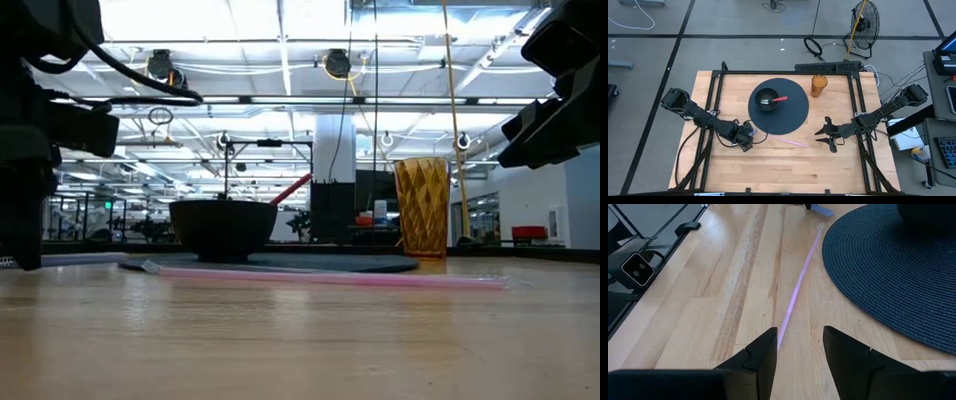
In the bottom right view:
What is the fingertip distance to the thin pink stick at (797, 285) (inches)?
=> It's 6.6 in.
